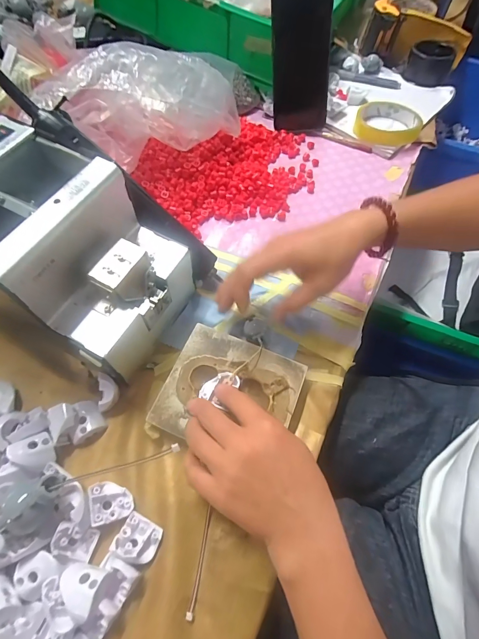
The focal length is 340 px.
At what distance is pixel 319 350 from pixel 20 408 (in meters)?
0.295

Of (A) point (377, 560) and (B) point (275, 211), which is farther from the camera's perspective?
(B) point (275, 211)

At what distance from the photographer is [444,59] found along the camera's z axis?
556 mm

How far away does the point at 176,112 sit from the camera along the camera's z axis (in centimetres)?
41.6

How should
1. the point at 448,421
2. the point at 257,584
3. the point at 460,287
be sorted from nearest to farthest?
the point at 257,584 → the point at 448,421 → the point at 460,287

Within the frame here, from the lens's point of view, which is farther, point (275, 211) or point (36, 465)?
point (275, 211)

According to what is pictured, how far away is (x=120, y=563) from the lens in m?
0.243

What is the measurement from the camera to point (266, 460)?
0.219 meters

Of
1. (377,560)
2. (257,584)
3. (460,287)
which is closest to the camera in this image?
(257,584)

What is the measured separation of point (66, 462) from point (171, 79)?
444 mm

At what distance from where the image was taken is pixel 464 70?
95.7cm

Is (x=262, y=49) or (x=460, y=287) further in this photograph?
(x=460, y=287)

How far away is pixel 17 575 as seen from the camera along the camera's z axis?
0.247 meters

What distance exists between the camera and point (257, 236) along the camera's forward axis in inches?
16.62

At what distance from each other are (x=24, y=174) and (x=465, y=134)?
1.262 metres

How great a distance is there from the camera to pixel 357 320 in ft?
1.201

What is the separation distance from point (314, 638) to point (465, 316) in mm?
683

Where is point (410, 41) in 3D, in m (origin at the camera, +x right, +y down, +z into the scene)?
(0.304, -0.494, 0.600)

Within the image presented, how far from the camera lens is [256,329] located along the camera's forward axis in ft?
1.092

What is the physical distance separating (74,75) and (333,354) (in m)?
0.393

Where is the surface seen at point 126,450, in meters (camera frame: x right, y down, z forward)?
(-0.101, 0.116, 0.300)

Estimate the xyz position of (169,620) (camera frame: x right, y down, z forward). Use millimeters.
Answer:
(-51, 217, 244)

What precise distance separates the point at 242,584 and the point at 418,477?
0.681ft
